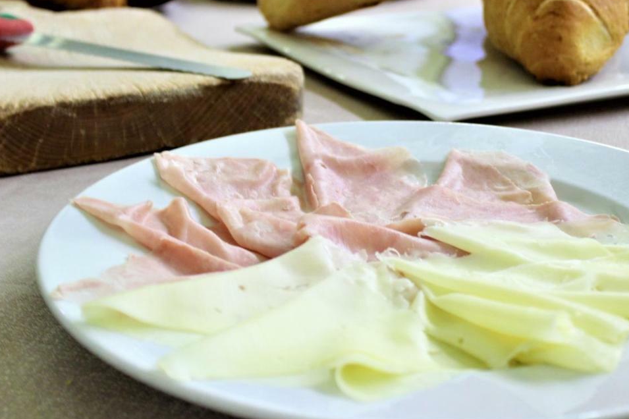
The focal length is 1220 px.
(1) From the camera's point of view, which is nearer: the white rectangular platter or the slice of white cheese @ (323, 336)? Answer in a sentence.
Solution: Of the slice of white cheese @ (323, 336) and the white rectangular platter, the one nearer the lens is the slice of white cheese.
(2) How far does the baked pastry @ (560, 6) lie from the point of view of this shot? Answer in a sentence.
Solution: The image puts the baked pastry @ (560, 6) at a depth of 839 mm.
